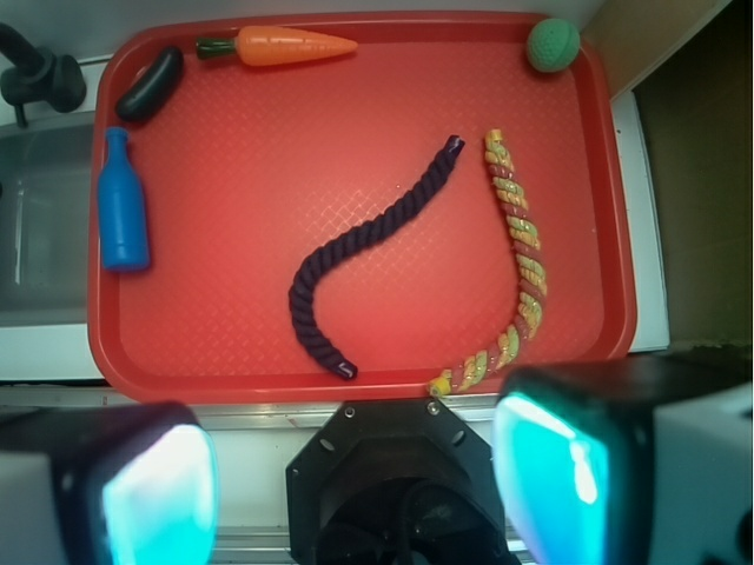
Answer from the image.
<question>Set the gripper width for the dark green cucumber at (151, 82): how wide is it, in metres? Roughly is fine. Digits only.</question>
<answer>0.03</answer>
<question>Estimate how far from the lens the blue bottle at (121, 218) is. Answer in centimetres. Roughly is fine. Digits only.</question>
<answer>27</answer>
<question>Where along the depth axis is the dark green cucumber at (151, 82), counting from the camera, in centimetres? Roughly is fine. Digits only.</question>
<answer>29</answer>
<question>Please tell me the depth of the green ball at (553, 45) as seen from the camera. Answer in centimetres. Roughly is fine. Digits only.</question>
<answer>29</answer>
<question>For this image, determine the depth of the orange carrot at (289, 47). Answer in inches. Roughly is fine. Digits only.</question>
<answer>12</answer>
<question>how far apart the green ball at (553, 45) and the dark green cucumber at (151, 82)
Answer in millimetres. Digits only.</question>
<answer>317</answer>
